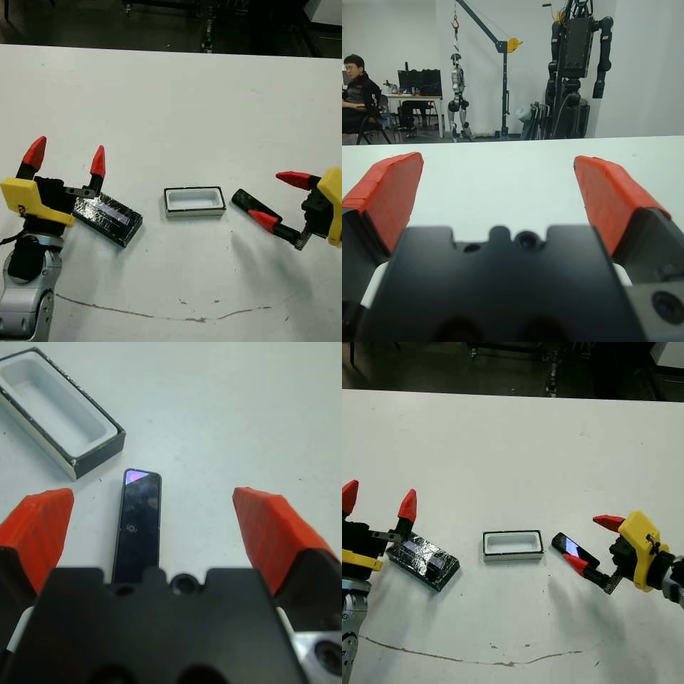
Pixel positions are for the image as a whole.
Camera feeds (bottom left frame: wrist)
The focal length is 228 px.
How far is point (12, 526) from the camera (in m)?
0.08
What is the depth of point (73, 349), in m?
0.21
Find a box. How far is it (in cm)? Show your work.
Location: (25, 419)
Opposite edges: (4, 357), (104, 461)
Size in pixels = √((104 - 4)² + (461 - 357)²) = 144 px
Real size ≈ 10.5 cm
Depth = focal length · real size / size in pixels = 228 · 10.5 / 144 = 16.6 cm
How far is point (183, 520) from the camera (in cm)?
16.9
